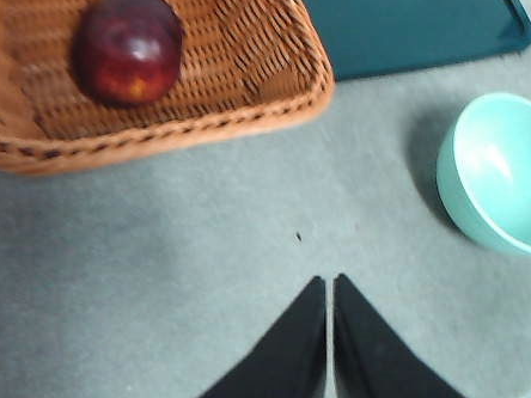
Turning the camera which way, right or left, would fail to move the plum toward the centre of the frame?
a. left
b. right
b
Suppose someone pokes the plum so it slides left in the picture; does it go toward the centre or away from the centre of the frame?
a. away from the centre
b. toward the centre
a
